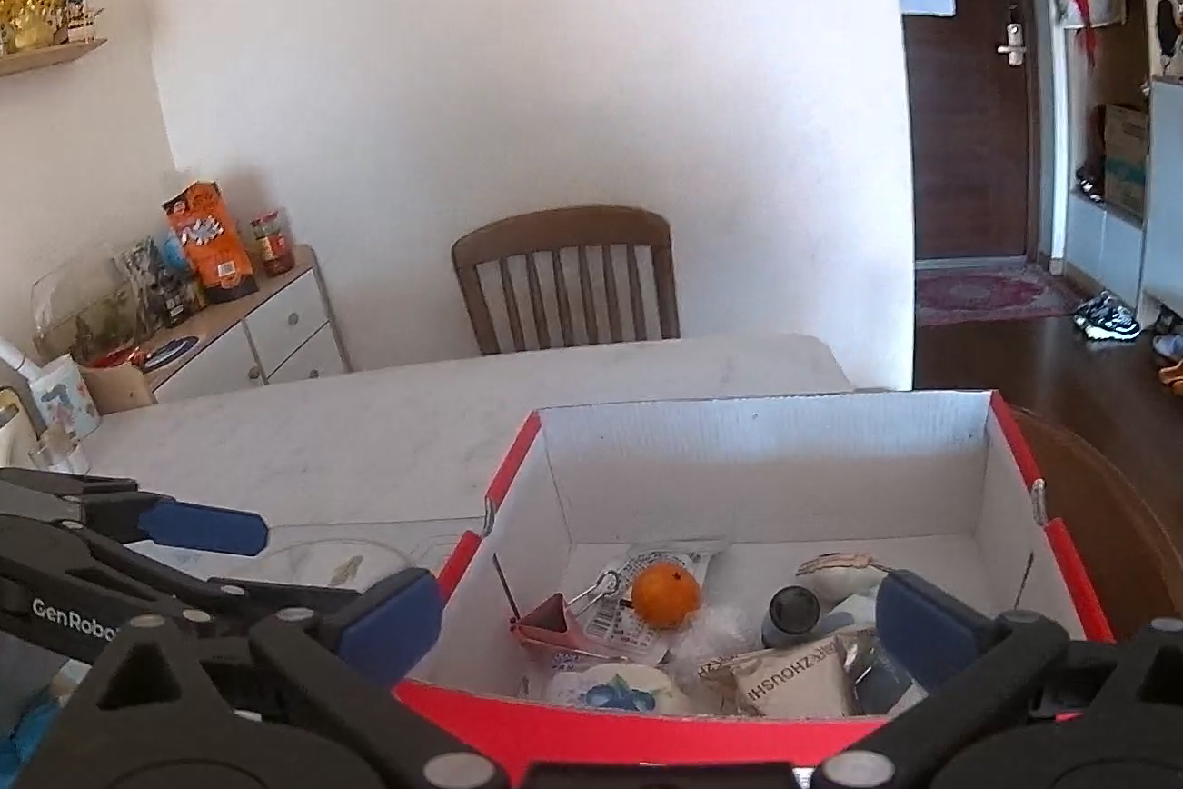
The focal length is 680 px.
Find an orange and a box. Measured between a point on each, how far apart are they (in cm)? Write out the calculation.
Orange: at (663, 591), depth ≈ 35.0 cm
Box: at (1128, 127), depth ≈ 193.5 cm
Gap in the image plane ≈ 212.6 cm
Depth gap = 193.5 − 35.0 = 158.5 cm
Straight-line distance = √(gap in the image plane² + depth gap²) = √(212.6² + 158.5²) = 265.2 cm
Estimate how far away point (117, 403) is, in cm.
84.8
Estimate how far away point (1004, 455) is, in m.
0.329
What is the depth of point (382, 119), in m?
1.218
